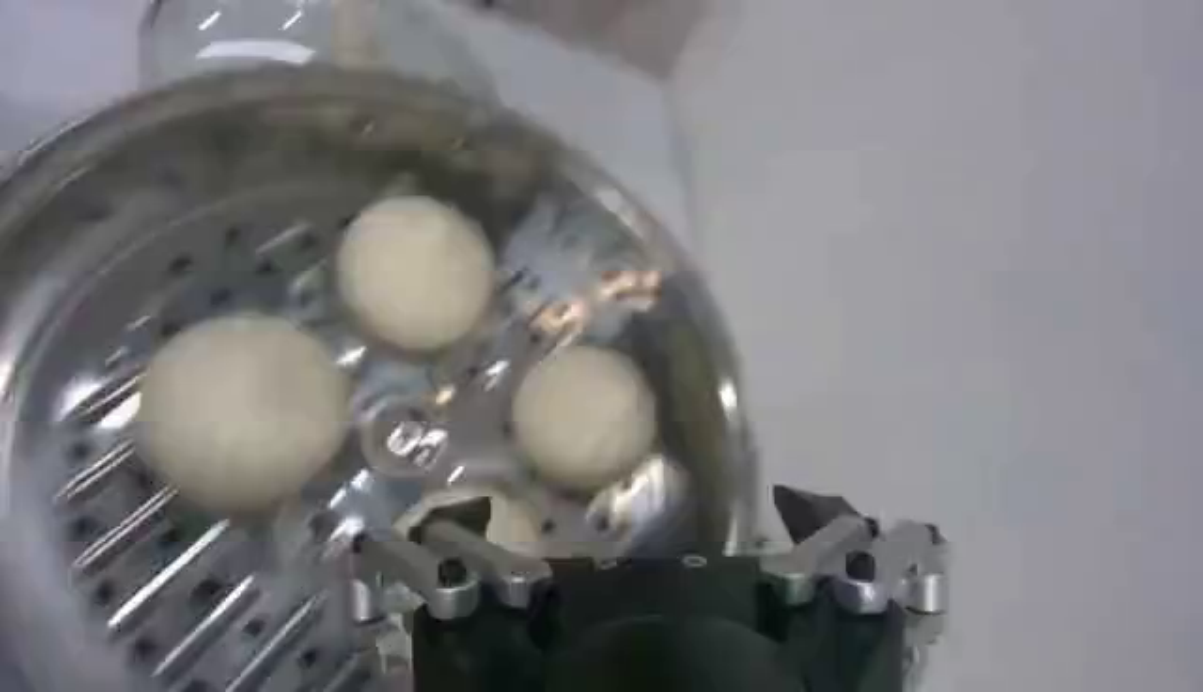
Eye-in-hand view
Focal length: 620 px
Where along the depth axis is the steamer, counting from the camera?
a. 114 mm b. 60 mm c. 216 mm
c. 216 mm
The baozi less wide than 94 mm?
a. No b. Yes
b. Yes
